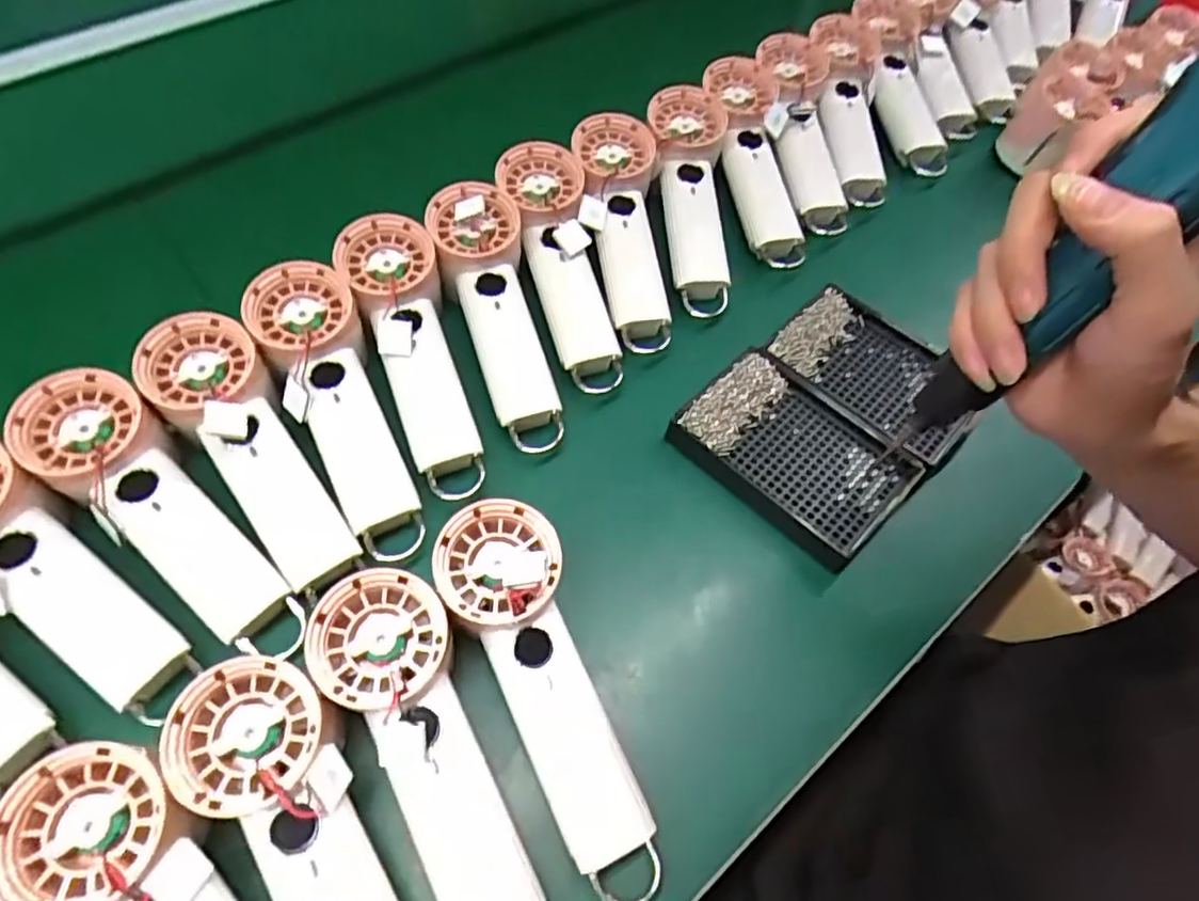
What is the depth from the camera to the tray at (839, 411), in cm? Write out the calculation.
Opposite edges: (919, 341), (756, 512)
Real span parallel to the image plane ≈ 15.7 cm
Span in pixels = √((919 − 756)² + (512 − 341)²) = 236 px
Focal length ≈ 680 px
Distance from the camera = focal length × real span / span in pixels = 680 × 15.7 / 236 = 45.2 cm
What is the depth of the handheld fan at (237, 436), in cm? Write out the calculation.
Opposite edges: (162, 321), (349, 569)
Real span parallel to the image plane ≈ 17.4 cm
Span in pixels = √((349 − 162)² + (569 − 321)²) = 311 px
Distance from the camera = focal length × real span / span in pixels = 680 × 17.4 / 311 = 38.0 cm
